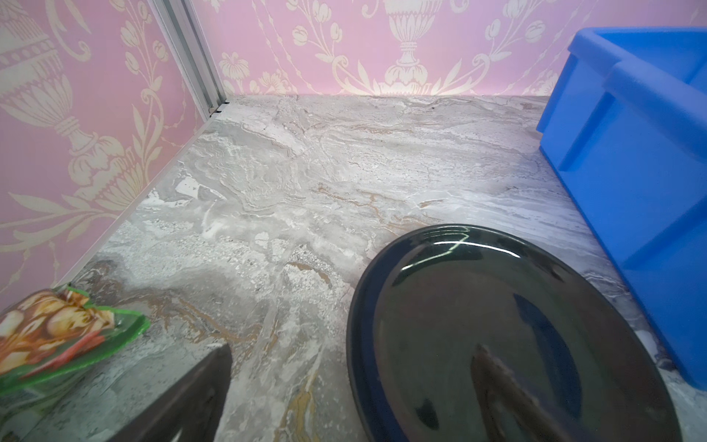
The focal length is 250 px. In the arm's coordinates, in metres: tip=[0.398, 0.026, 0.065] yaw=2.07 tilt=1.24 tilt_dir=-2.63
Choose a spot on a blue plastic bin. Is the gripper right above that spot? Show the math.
Blue plastic bin: pixel (622, 125)
Where the gripper would land: (350, 385)
Error right in the picture ≈ 0.180 m
Error up in the picture ≈ 0.122 m
Picture right, in the arm's axes = (cos(yaw), sin(yaw)) = (cos(2.07), sin(2.07)) = (-0.479, 0.878)
Picture up, in the arm's axes = (-sin(yaw), cos(yaw)) = (-0.878, -0.479)
Move = error right × picture right + error up × picture up = 0.180 × (-0.479, 0.878) + 0.122 × (-0.878, -0.479) = (-0.193, 0.100) m
New position = tip + move = (0.398, 0.026) + (-0.193, 0.100) = (0.205, 0.126) m
Length of the move = √((-0.193)² + 0.100²) = 0.217 m
Lined up (within 0.02 m)? 0.217 ≥ 0.02, so no
